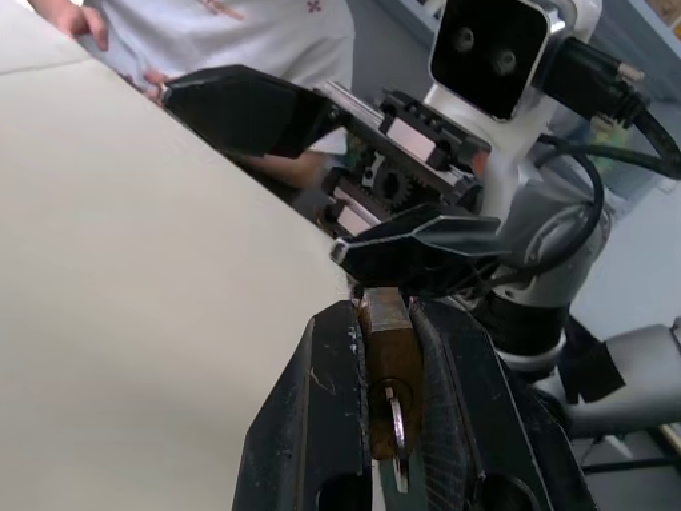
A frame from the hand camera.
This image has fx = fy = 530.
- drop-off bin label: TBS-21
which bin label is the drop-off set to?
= The drop-off bin label is TBS-21.
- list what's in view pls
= I can see a brass padlock, a silvery key, black gripper fingers, another robot arm with a gripper, a pale tabletop and part of a person in a white shirt.
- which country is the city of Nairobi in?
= Kenya
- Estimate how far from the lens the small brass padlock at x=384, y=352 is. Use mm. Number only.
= 88
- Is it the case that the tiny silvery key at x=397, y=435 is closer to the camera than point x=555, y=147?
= yes
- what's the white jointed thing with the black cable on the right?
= It's a robot arm with a black gripper on its end.
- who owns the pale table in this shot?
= I can't tell who owns the table from a photo.
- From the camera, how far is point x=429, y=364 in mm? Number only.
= 78
